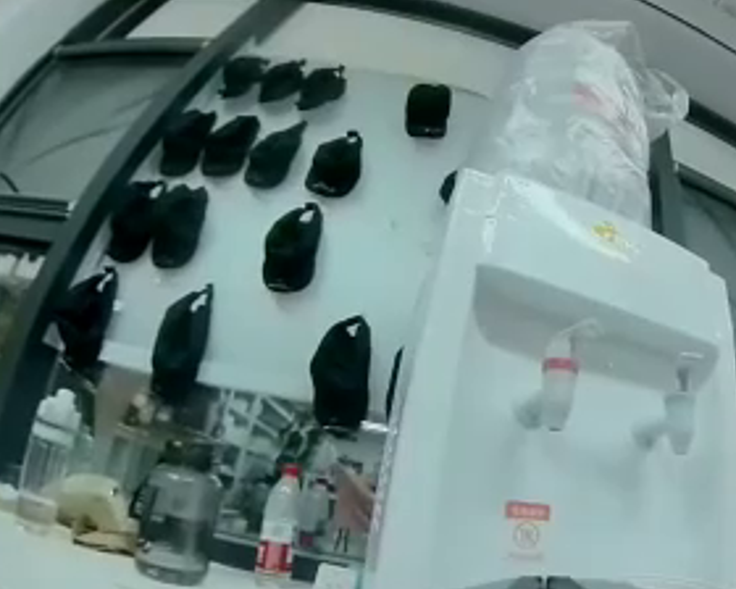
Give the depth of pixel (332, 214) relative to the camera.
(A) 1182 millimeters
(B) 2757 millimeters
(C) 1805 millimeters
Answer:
A
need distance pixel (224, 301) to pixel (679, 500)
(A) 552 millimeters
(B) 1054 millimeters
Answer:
B
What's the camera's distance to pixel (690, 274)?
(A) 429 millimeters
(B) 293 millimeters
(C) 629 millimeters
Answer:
B
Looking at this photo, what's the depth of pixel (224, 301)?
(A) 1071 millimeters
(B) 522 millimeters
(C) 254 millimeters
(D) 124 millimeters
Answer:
A
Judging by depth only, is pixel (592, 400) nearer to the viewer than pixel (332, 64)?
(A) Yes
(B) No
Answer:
A
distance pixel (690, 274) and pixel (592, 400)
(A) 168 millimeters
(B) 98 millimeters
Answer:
A
